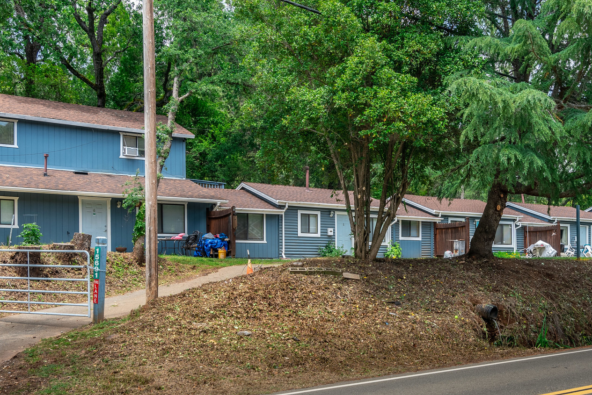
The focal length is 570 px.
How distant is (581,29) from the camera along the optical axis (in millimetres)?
10607

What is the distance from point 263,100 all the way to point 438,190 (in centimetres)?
557

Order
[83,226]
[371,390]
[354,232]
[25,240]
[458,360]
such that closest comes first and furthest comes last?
[371,390] < [458,360] < [354,232] < [25,240] < [83,226]

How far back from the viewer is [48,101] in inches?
1118

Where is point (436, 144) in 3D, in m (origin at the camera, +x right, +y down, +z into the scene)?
(3.53, -1.33, 13.98)

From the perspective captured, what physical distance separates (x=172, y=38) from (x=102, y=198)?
833 centimetres

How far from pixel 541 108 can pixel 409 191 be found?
28.3m

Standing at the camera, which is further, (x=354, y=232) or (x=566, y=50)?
(x=354, y=232)

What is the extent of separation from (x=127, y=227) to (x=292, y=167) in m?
10.5

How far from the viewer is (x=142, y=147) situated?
28064mm

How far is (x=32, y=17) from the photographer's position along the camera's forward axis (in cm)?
1125

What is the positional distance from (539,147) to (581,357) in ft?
13.8

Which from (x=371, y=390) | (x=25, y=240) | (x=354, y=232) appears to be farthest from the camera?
(x=25, y=240)

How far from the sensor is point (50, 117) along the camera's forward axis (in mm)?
25459

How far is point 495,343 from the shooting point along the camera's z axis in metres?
11.4

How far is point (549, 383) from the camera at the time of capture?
7440 millimetres

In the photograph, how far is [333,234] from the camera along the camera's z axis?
2945 cm

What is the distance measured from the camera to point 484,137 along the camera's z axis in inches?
428

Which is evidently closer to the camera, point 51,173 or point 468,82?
point 468,82

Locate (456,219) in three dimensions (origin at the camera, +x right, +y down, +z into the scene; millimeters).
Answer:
(9677, 1326, 33526)

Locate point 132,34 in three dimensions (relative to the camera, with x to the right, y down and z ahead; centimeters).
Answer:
(-933, -939, 3378)

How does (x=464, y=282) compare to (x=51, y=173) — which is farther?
(x=51, y=173)

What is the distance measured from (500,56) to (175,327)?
8612 millimetres
